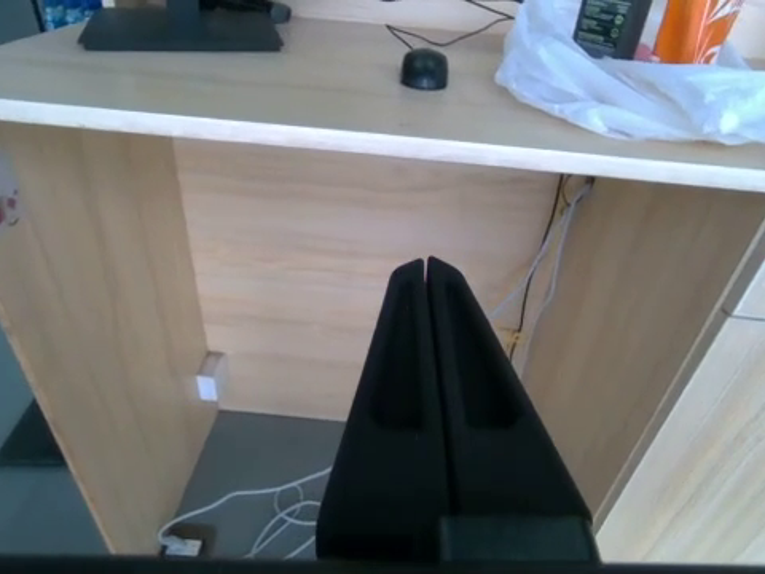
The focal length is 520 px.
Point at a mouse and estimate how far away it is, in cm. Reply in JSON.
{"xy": [426, 64], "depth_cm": 56.5}
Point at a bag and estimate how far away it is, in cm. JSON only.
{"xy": [631, 101], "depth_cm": 46.1}
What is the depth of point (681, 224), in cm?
61.5
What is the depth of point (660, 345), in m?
0.64
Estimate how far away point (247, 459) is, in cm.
126.1
